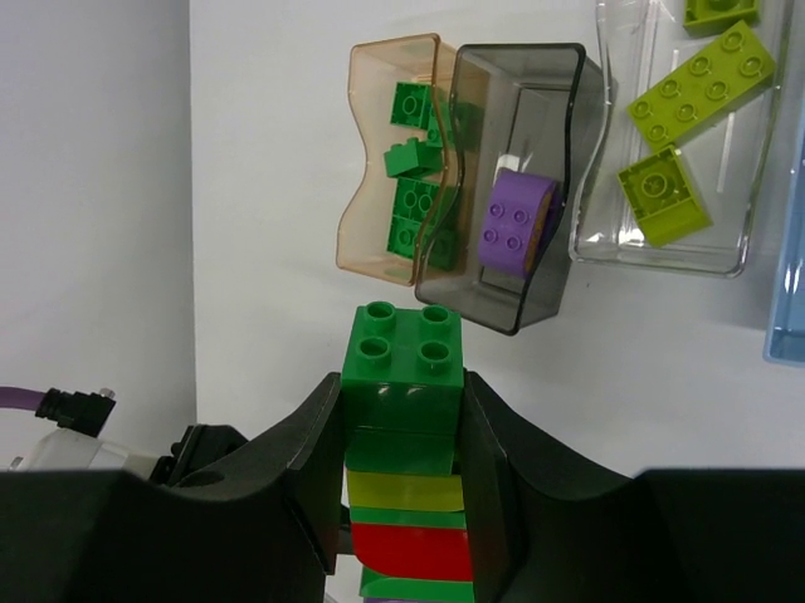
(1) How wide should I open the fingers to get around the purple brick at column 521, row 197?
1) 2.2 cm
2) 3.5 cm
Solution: 2)
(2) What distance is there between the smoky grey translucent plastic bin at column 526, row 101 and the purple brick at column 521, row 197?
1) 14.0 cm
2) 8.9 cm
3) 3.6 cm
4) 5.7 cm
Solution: 2)
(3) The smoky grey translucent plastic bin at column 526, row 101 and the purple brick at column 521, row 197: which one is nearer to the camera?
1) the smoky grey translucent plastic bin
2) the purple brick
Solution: 2)
